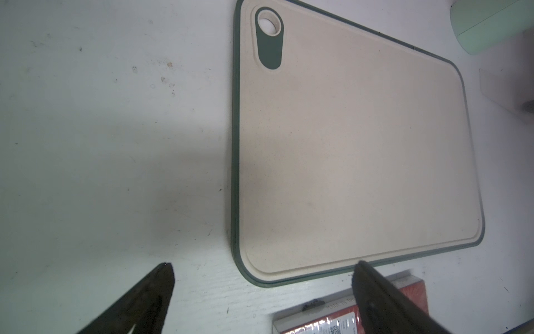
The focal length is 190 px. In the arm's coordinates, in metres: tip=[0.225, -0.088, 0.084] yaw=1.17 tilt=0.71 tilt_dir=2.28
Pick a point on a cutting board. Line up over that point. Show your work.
Cutting board: at (355, 182)
Spot straight below the gripper: (234, 239)
Gap right in the picture ≈ 0.139 m
Gap up in the picture ≈ 0.049 m
Picture right, in the arm's axes = (cos(yaw), sin(yaw)) = (cos(1.17), sin(1.17)) = (0.390, 0.921)
Picture up, in the arm's axes = (-sin(yaw), cos(yaw)) = (-0.921, 0.390)
Move = gap right * picture right + gap up * picture up = 0.139 * (0.390, 0.921) + 0.049 * (-0.921, 0.390) = (0.009, 0.147) m
New position = tip + move = (0.225, -0.088) + (0.009, 0.147) = (0.234, 0.059) m
Length of the move = sqrt(0.009^2 + 0.147^2) = 0.147 m
Lined up already (within 0.02 m)? 0.147 >= 0.02, so no
